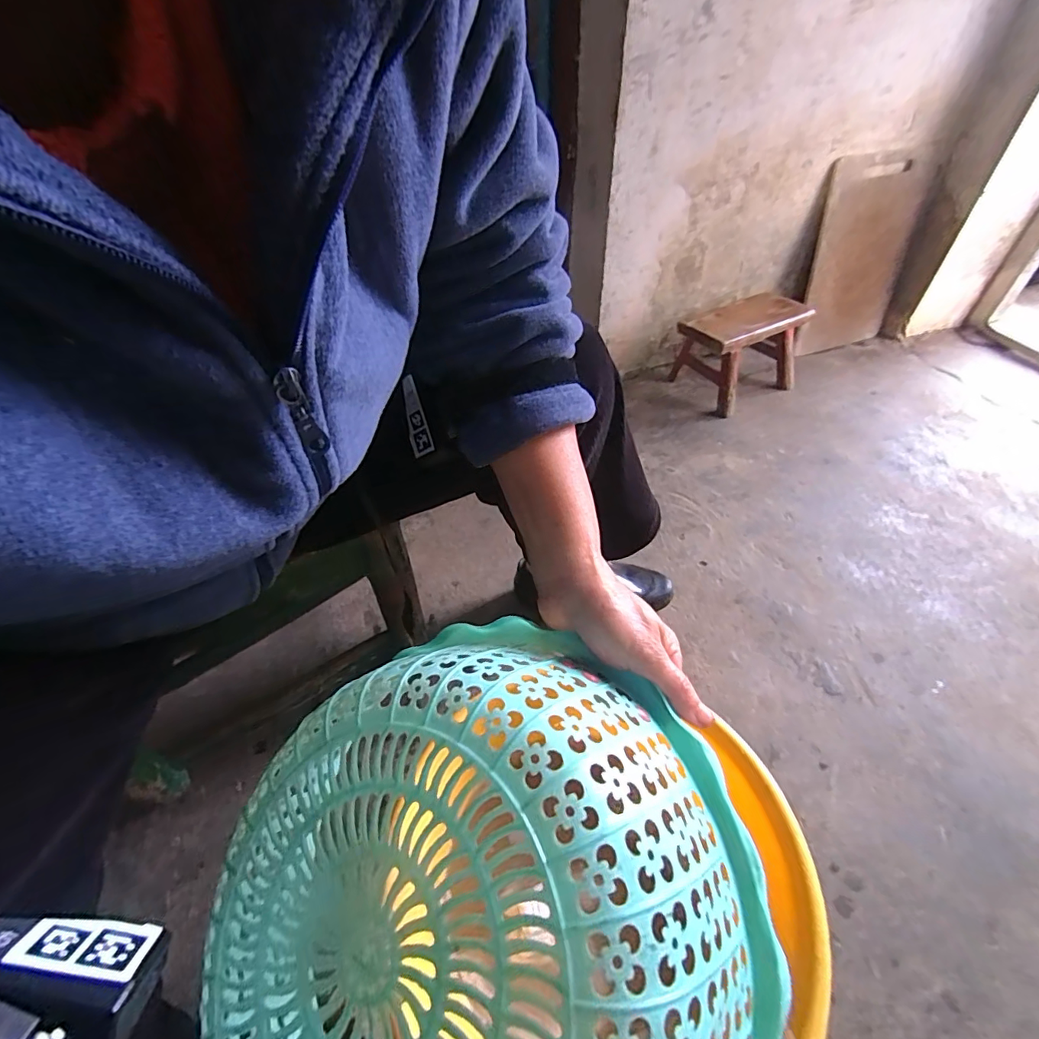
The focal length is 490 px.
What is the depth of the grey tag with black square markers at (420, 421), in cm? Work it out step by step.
Edges: (403, 379), (426, 456)
Actual size ≈ 6.1 cm
Size in the image = √((426 - 403)² + (456 - 379)²) = 80 px
Depth = focal length × actual size / size in the image = 490 × 6.1 / 80 = 37.4 cm
